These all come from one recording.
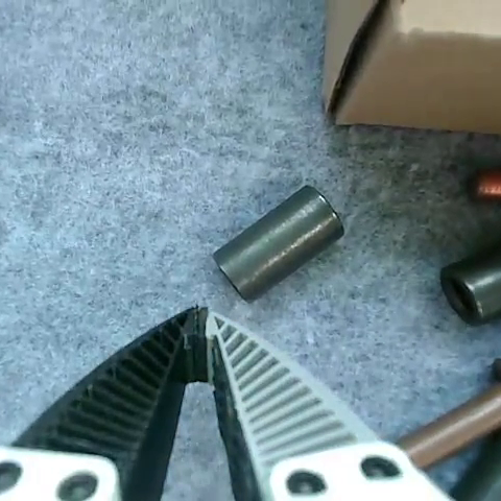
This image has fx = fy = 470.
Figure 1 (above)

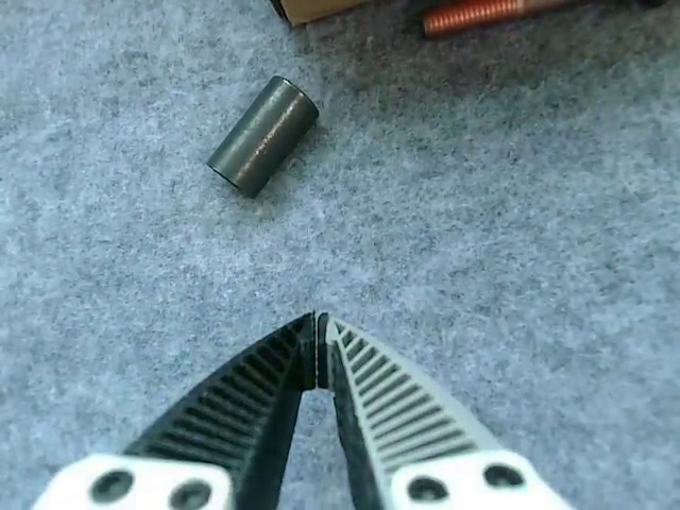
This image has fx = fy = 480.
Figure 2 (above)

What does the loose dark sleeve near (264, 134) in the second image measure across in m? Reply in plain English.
The loose dark sleeve near (264, 134) in the second image: about 0.017 m.

